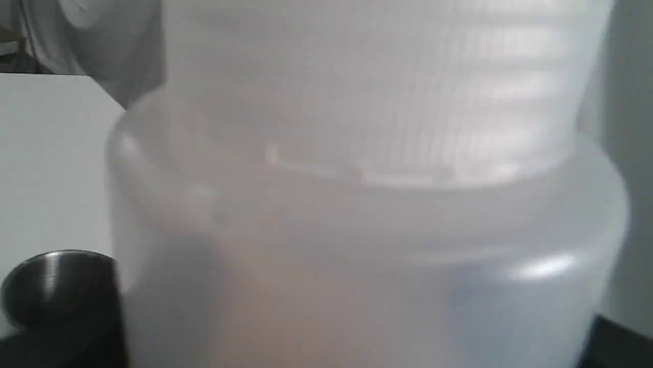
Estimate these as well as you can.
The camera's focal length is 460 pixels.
Query: I wonder if pixel <61, 259> is further away from the camera than pixel <44, 222>. (Y/N)
Result: N.
Query: I'd like the distance from the camera to pixel <89, 117>. I need it in metres.
Result: 0.762 m.
Query: Could you estimate how far pixel <39, 290> is from the camera in metres?
Result: 0.337 m.
Query: Find the distance between pixel <93, 115> and the camera. I need it in metres.
Result: 0.773 m.
Query: Tell me if pixel <56, 116> is nearer to the camera than 1 m. (Y/N)
Result: Y.
